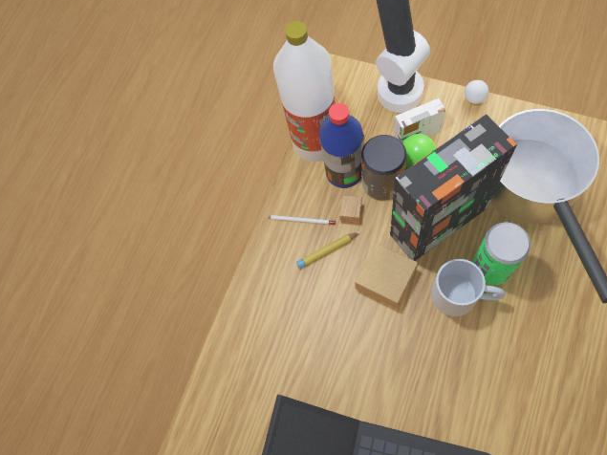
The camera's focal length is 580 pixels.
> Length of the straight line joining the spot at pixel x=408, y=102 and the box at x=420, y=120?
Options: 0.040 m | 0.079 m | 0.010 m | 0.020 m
0.079 m
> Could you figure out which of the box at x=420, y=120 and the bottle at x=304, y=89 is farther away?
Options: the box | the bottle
the box
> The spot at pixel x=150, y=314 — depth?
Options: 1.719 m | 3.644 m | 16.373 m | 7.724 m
1.719 m
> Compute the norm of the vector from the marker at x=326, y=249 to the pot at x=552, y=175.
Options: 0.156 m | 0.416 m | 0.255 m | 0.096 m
0.416 m
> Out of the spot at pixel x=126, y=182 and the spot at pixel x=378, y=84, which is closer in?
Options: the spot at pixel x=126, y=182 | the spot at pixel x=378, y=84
the spot at pixel x=378, y=84
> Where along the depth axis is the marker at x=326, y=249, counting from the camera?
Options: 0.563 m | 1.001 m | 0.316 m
1.001 m
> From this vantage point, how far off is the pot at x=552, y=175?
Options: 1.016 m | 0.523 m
1.016 m
